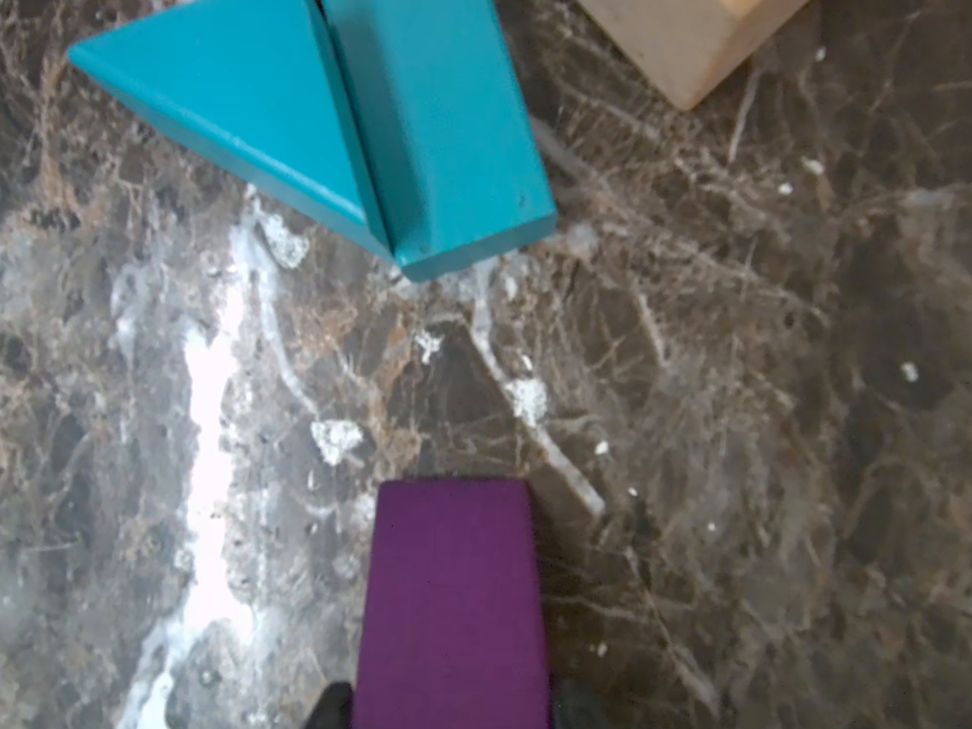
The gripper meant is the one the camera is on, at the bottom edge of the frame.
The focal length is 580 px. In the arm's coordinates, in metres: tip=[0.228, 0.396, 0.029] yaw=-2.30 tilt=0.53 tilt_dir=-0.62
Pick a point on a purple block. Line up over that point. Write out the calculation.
Purple block: at (450, 584)
Going straight down, the gripper lands at: (457, 710)
Offset right in the picture: about -0.002 m
Offset up in the picture: about 0.020 m
Picture right, in the arm's axes = (cos(yaw), sin(yaw)) = (cos(-2.30), sin(-2.30)) = (-0.666, -0.746)
Picture up, in the arm's axes = (-sin(yaw), cos(yaw)) = (0.746, -0.666)
Move = offset right * picture right + offset up * picture up = -0.002 * (-0.666, -0.746) + 0.020 * (0.746, -0.666) = (0.016, -0.012) m
Goal = tip + move = (0.228, 0.396) + (0.016, -0.012) = (0.244, 0.384) m
Length of the move = sqrt(0.016^2 + (-0.012)^2) = 0.02000 m
Already lined up (within 0.02 m)? 0.02000 >= 0.02, so no
